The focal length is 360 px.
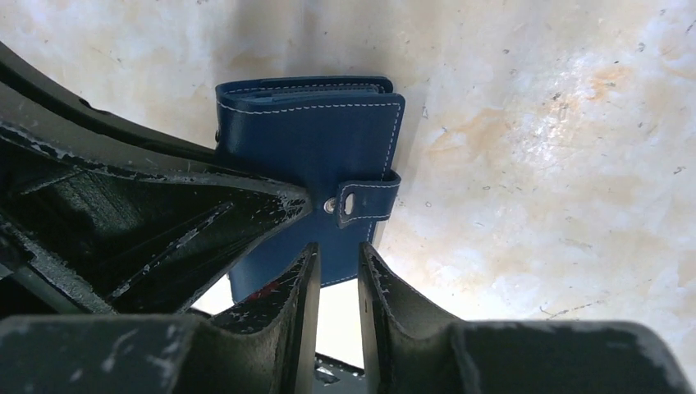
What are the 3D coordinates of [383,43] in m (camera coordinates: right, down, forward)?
(0.015, -0.067, 0.153)

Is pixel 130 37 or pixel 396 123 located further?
pixel 130 37

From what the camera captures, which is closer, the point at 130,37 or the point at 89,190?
the point at 89,190

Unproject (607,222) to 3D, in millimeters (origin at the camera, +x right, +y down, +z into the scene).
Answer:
(121, 11, 164)

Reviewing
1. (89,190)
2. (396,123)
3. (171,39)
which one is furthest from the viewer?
(171,39)

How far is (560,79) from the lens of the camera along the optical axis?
14.4cm

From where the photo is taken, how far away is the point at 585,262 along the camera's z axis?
17.5cm

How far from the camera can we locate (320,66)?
164mm

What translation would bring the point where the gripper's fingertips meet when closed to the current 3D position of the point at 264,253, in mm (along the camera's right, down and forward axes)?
(-33, 3, 9)

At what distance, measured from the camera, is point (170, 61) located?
17.9 centimetres

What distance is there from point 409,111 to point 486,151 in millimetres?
40

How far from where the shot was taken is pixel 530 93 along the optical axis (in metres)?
0.149

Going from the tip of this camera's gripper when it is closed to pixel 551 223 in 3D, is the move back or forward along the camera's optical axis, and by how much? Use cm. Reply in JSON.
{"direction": "forward", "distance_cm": 2.1}

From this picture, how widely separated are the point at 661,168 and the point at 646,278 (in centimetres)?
5.7

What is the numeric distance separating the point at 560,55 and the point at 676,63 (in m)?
0.041

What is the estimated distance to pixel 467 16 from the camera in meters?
0.142

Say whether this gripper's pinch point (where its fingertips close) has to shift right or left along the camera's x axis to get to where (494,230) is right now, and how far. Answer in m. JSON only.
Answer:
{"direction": "right", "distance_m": 0.078}

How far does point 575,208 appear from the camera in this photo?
165mm

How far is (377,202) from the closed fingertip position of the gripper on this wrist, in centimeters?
3.0

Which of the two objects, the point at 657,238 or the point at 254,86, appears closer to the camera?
the point at 254,86

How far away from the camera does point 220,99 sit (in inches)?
4.64

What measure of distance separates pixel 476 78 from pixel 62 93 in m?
0.149

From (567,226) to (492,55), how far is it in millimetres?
89

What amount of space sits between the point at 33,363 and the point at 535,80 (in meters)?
0.169

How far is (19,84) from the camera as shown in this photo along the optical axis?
0.093 meters

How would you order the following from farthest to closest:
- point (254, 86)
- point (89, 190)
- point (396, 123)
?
point (396, 123) > point (254, 86) > point (89, 190)

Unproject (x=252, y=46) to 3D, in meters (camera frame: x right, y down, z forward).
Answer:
(-0.045, -0.072, 0.167)
